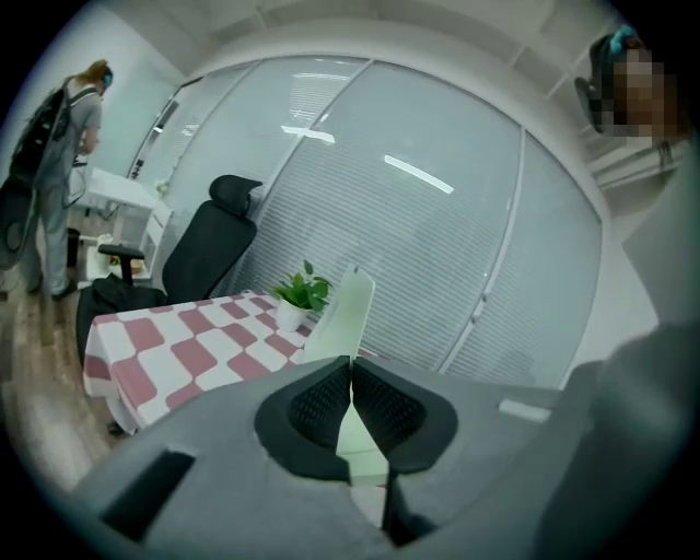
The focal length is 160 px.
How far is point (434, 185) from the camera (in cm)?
63.2
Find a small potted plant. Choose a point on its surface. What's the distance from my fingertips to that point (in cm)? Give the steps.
Where the fingertips would meet: pixel (362, 353), depth ≈ 11.0 cm
Small potted plant: pixel (302, 296), depth ≈ 49.1 cm
Ahead = object depth - fingertip depth = 49.1 - 11.0 = 38.1 cm
Right of the fingertips ≈ -15.7 cm
Down from the fingertips ≈ 0.5 cm
Straight-line distance = √(ahead² + right² + down²) = √(38.1² + (-15.7)² + 0.5²) = 41.2 cm
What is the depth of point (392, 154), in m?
0.641
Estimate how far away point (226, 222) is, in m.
0.592
